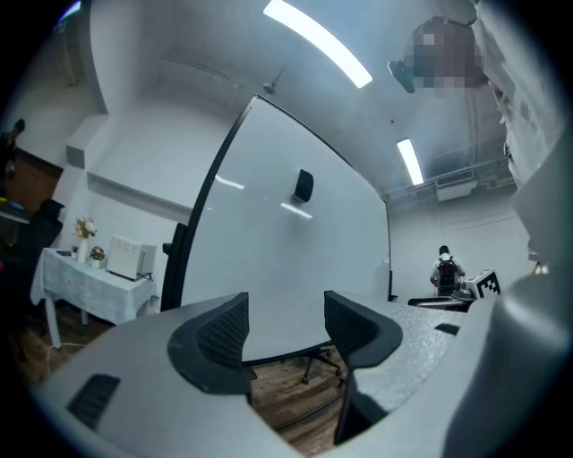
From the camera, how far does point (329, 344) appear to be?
41.0 cm

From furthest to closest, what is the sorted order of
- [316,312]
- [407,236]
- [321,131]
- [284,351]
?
[407,236]
[321,131]
[316,312]
[284,351]

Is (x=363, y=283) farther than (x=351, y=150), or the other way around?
(x=351, y=150)

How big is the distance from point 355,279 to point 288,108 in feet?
7.849

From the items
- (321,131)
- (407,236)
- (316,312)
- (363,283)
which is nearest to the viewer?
(316,312)

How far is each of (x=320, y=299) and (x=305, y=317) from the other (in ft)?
0.265

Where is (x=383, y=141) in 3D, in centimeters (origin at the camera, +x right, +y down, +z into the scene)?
(177.2, -160.9, 197.0)

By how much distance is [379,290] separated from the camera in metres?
0.726

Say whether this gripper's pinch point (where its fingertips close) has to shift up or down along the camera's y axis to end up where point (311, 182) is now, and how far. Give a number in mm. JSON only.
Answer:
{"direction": "up", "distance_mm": 206}

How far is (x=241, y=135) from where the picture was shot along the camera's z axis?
371 millimetres

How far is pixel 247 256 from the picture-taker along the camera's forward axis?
33.3 centimetres

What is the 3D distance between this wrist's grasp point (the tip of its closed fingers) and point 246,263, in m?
0.249

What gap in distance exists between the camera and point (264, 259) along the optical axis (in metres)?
0.353

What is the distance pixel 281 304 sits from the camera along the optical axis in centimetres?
35.3

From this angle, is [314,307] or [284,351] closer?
[284,351]

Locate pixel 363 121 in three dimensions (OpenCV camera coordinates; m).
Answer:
(1.242, -1.764, 1.722)

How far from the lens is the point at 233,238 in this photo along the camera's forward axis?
32.3 centimetres

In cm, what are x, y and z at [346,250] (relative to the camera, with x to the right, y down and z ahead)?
(25.6, 9.9, 56.4)

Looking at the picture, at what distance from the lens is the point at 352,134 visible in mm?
2005

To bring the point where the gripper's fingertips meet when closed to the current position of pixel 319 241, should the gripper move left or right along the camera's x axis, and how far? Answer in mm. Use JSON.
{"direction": "right", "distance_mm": 100}

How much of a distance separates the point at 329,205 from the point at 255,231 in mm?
336

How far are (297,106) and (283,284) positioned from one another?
2403 millimetres

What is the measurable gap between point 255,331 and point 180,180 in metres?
1.624

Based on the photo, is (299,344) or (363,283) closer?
(299,344)

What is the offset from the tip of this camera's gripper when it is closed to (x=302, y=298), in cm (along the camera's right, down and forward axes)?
(3.4, 16.8, 28.4)

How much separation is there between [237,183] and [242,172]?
0.135 ft

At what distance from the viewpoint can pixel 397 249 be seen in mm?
3129
